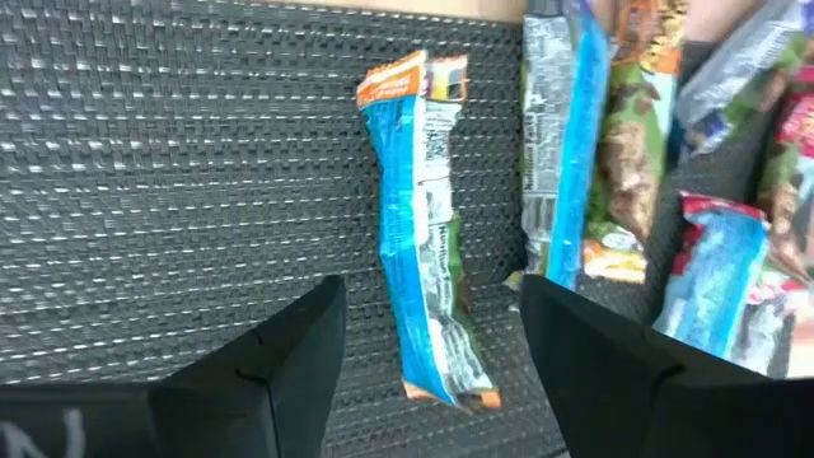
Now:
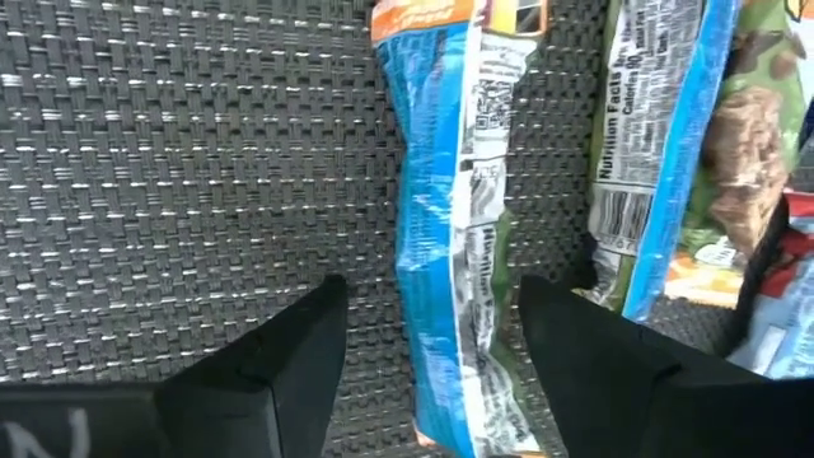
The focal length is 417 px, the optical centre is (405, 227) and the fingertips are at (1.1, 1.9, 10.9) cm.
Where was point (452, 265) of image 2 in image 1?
[418, 252]
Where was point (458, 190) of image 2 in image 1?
[417, 200]
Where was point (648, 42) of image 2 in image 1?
[548, 95]
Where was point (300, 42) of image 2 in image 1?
[311, 109]
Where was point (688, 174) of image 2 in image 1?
[583, 184]
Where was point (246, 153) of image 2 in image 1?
[276, 183]
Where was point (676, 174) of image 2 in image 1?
[571, 184]
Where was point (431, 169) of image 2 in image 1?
[399, 187]
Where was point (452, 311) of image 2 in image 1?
[420, 285]
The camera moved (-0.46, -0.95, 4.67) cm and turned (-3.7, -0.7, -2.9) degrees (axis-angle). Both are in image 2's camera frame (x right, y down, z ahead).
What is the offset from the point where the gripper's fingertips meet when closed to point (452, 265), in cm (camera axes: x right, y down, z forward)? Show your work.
In image 1: (418, 252)
Lens distortion: small
Without the rotation = (418, 252) rotated by (3.7, 0.7, 2.9) degrees = (422, 226)
Disparity in y = 226 - 265 = -39 px
Pixels from centre = 226 - 227 = -1 px
Depth = (focal length * move down - pixels from centre * move ahead) / disparity = (417 * (-0.95) - (-1) * 4.67) / (-39) = (-396.15 - (-4.67)) / (-39) = -391.48 / (-39) = 10.0 cm
Right of the camera = (x - centre x) * depth / focal length = (452 - 405) * 10.0 / 417 = 1.1 cm
Down from the camera = (y - centre y) * depth / focal length = (265 - 227) * 10.0 / 417 = 0.9 cm
Offset = (right, down, depth) - fingertips = (1.1, 0.9, 10.0) - (1.1, 1.9, 10.9) = (0.0, -1.0, -0.9) cm
Between the fingers? maybe
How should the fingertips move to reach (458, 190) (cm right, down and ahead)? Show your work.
In image 1: (417, 200)
Lens distortion: small
Without the rotation = (417, 200) rotated by (3.7, 0.7, 2.9) degrees = (424, 174)
Disparity in x = 424 - 458 = -34 px
Pixels from centre = 424 - 405 = 19 px
Depth = (focal length * move right - pixels from centre * move ahead) / disparity = (417 * (-0.46) - 19 * 4.67) / (-34) = (-191.82 - 88.73) / (-34) = -280.55 / (-34) = 8.3 cm
Right of the camera = (x - centre x) * depth / focal length = (458 - 405) * 8.3 / 417 = 1.1 cm
Down from the camera = (y - centre y) * depth / focal length = (190 - 227) * 8.3 / 417 = -0.7 cm
Offset = (right, down, depth) - fingertips = (1.1, -0.7, 8.3) - (1.1, 1.9, 10.9) = (0.0, -2.6, -2.6) cm
Between the fingers? no
